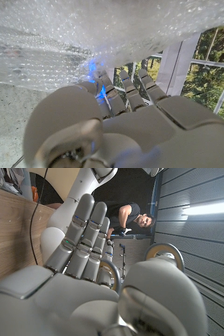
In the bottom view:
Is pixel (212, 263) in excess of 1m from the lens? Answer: yes
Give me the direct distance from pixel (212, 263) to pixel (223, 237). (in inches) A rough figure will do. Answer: 11
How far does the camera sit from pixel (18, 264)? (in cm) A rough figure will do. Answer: 26
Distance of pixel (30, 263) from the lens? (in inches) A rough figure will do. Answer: 12
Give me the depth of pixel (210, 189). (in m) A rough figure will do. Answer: 1.28
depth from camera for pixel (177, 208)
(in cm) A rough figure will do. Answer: 170
